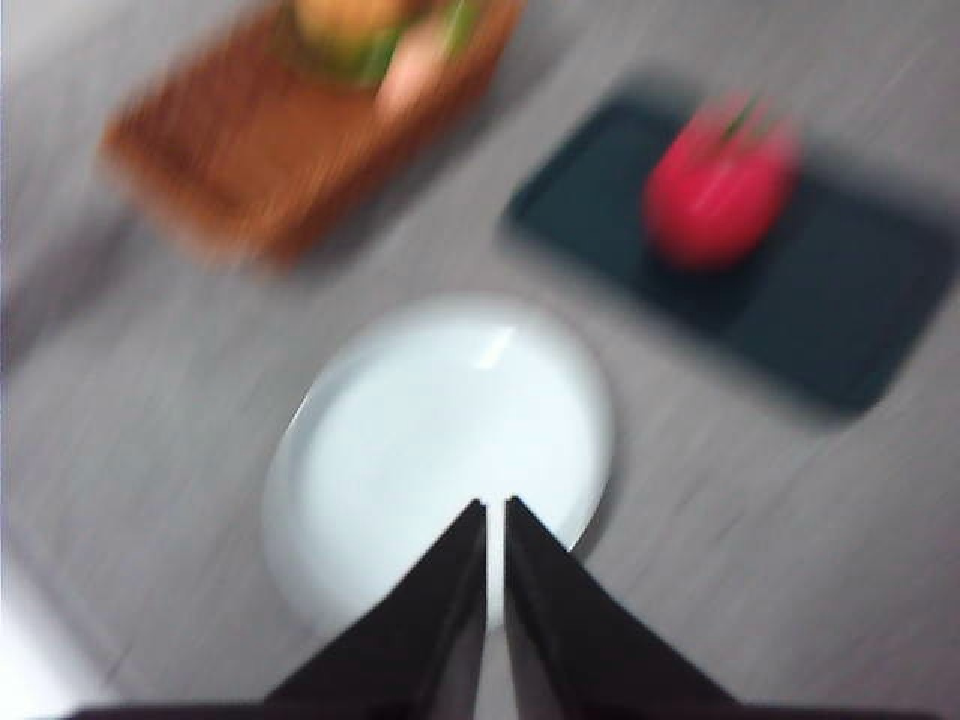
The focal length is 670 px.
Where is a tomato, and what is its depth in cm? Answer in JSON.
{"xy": [719, 189], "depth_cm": 38.0}
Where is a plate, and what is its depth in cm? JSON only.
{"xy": [437, 452], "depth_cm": 39.6}
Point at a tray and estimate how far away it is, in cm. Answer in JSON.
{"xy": [840, 300], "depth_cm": 40.9}
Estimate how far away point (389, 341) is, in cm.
42.9
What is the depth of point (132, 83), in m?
0.645
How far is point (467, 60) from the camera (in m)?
0.480
